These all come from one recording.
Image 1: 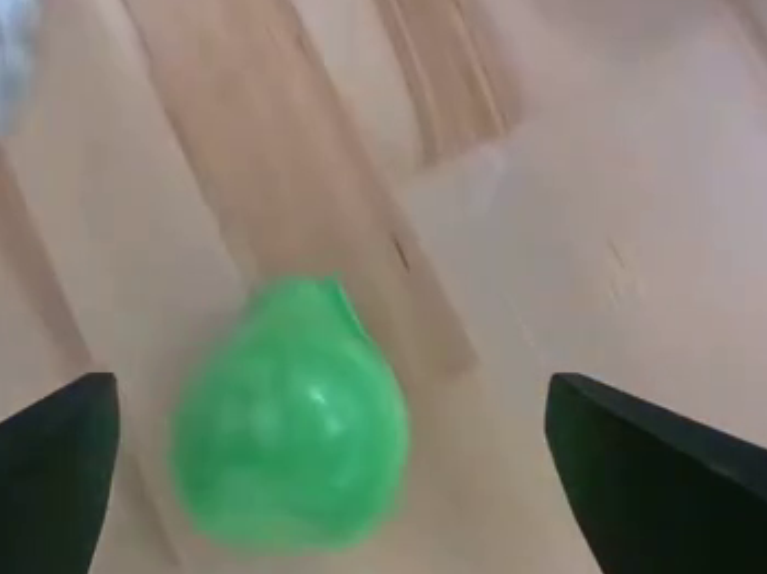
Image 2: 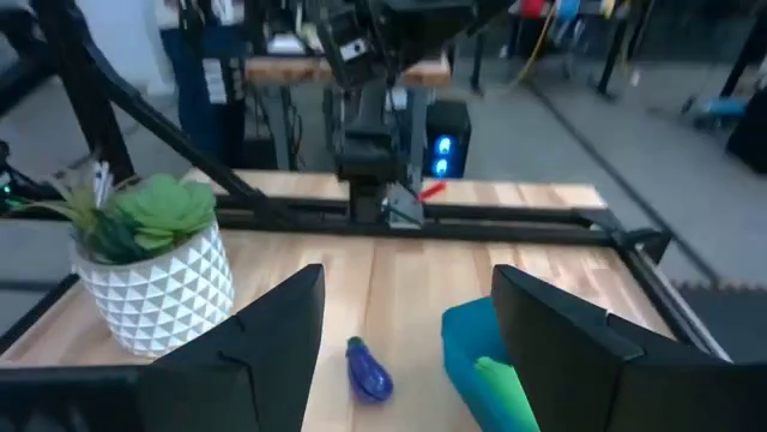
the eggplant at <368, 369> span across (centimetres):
3.2
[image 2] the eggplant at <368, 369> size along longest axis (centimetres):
5.9
